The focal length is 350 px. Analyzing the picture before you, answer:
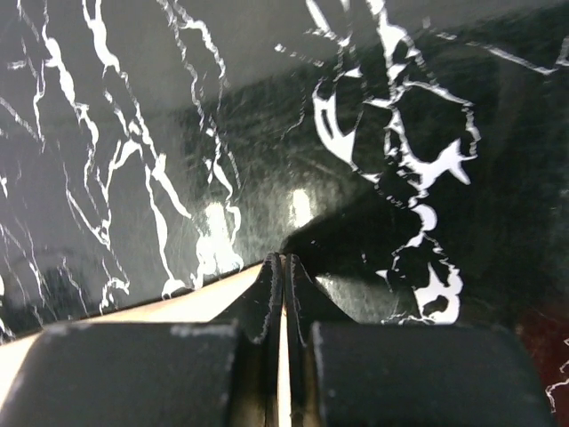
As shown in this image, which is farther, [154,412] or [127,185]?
[127,185]

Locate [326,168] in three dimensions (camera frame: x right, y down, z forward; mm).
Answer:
(15, -19, 133)

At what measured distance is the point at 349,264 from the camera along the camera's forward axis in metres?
0.14

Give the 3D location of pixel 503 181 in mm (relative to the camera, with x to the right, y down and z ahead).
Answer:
(69, -12, 110)

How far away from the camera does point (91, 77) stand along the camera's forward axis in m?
0.17

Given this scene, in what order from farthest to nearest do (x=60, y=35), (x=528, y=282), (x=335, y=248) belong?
(x=60, y=35) > (x=335, y=248) > (x=528, y=282)

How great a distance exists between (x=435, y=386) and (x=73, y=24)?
20.2 centimetres

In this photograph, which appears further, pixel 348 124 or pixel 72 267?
pixel 72 267

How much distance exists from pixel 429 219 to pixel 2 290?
32.3 cm

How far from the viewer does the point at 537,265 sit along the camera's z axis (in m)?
0.11

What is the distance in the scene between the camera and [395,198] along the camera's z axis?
126 mm

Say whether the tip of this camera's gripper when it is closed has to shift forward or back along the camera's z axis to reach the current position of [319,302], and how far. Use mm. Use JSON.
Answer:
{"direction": "back", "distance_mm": 57}

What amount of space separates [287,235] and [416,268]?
0.175 feet

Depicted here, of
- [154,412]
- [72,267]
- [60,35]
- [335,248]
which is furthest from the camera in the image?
[72,267]

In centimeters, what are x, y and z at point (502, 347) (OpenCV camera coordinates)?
(2.0, 1.2, 3.3)

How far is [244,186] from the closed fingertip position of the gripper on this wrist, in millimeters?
37

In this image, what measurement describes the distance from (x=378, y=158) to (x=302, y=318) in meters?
0.07

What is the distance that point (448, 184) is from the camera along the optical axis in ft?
0.38

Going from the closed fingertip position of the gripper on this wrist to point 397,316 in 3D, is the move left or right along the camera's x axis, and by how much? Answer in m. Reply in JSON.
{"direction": "right", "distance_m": 0.046}

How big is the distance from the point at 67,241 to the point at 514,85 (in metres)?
0.24

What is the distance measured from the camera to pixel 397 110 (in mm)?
116

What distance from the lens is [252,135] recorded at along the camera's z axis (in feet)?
0.46

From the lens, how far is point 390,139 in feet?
0.39

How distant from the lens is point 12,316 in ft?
0.92

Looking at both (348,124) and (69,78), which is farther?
(69,78)

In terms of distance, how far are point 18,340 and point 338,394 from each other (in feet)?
1.18

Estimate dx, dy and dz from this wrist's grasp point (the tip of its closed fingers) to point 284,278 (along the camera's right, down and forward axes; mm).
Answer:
(1, 1, -33)
